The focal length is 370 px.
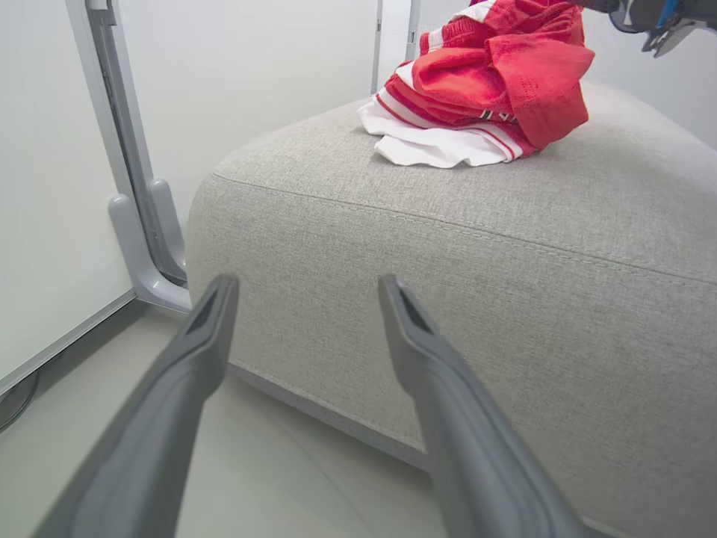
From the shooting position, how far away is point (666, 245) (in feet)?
0.784

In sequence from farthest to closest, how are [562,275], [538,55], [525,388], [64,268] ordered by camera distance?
1. [64,268]
2. [538,55]
3. [525,388]
4. [562,275]

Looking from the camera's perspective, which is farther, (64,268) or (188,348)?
(64,268)

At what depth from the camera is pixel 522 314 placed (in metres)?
0.254

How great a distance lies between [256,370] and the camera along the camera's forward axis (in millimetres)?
411

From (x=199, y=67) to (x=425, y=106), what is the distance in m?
0.486

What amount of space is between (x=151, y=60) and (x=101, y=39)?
0.085 metres

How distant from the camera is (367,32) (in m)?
1.246

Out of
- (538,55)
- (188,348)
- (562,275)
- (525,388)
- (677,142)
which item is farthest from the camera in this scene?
(677,142)

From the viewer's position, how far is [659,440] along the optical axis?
24.6 centimetres

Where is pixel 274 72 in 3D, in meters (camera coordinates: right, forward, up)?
(-0.193, 0.814, 0.456)

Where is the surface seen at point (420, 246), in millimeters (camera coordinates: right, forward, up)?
(46, 273, 16)

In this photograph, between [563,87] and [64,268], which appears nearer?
[563,87]

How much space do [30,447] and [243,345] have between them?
13.26 inches

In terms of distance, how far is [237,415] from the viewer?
0.500 meters

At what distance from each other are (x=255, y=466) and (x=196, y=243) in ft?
0.935

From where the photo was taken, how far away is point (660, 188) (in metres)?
0.278

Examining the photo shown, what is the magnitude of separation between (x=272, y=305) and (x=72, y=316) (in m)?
0.374

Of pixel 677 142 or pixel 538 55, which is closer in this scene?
pixel 538 55

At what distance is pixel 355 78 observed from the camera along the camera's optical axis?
1.246 meters

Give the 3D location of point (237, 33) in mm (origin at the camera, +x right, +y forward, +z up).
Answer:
(-235, 671, 461)

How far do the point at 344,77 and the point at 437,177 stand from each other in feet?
3.388

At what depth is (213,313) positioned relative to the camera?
86 mm
